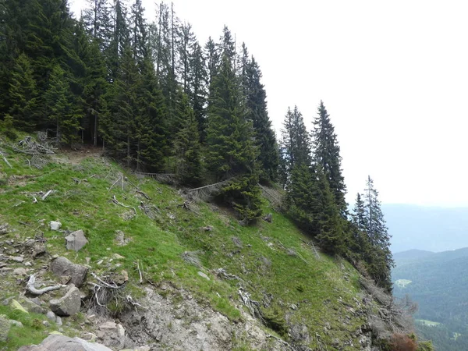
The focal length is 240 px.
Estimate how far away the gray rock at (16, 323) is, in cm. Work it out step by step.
Endpoints: (9, 321), (23, 325)
Real size ≈ 38.8 cm
Apparent size = sqrt((23 - 9)^2 + (325 - 321)^2) = 15 px
Distance = focal length * real size / apparent size = 240 * 38.8 / 15 = 620.8 cm
